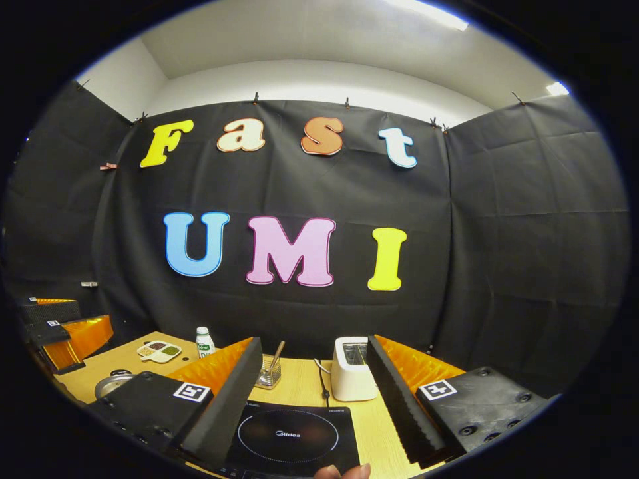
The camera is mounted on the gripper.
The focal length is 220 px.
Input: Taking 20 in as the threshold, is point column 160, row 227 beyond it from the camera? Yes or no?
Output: yes
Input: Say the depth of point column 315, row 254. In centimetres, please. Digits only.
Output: 90.2
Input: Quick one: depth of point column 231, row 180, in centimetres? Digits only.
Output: 89.7
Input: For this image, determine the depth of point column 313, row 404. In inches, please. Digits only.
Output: 16.8
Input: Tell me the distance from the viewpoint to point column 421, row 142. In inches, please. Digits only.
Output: 40.1
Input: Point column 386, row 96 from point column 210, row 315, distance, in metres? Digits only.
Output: 1.791
